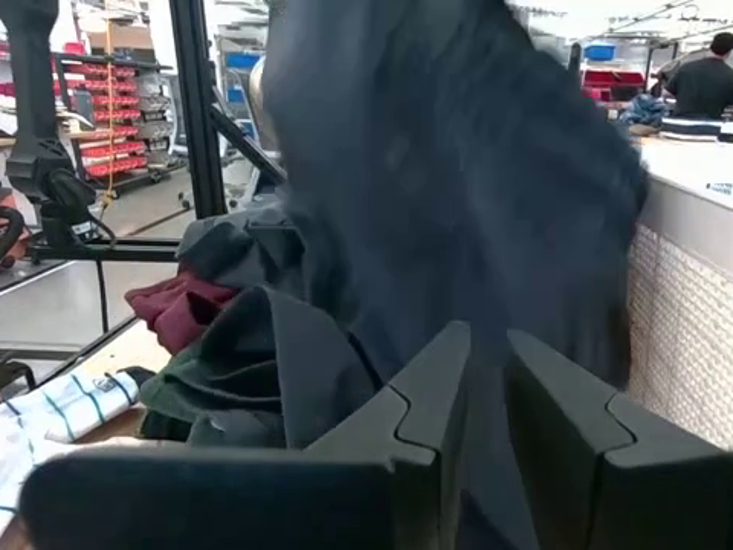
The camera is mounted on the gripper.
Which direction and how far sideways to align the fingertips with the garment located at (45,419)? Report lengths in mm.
left: 282

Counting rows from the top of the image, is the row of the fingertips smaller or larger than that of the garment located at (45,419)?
smaller

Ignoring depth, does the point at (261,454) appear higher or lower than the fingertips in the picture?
lower

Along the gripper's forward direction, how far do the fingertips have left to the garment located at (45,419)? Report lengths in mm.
191

